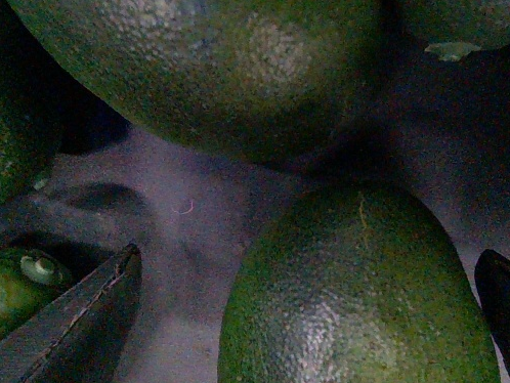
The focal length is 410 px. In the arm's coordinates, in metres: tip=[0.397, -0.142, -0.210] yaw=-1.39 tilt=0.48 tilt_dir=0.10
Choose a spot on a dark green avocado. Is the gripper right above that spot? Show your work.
Dark green avocado: at (356, 309)
Spot straight below the gripper: (306, 262)
Gap right in the image ~ 0.004 m
Gap up in the image ~ 0.001 m
Image right, in the arm's axes = (cos(yaw), sin(yaw)) = (cos(-1.39), sin(-1.39)) = (0.180, -0.984)
Image up, in the arm's axes = (-sin(yaw), cos(yaw)) = (0.984, 0.180)
Move = gap right * image right + gap up * image up = 0.004 * (0.180, -0.984) + 0.001 * (0.984, 0.180) = (0.002, -0.004) m
Target = tip + move = (0.397, -0.142) + (0.002, -0.004) = (0.399, -0.146) m
Length of the move = sqrt(0.002**2 + (-0.004)**2) = 0.004 m
Lined up (within 0.02 m)? 0.004 < 0.02, so yes
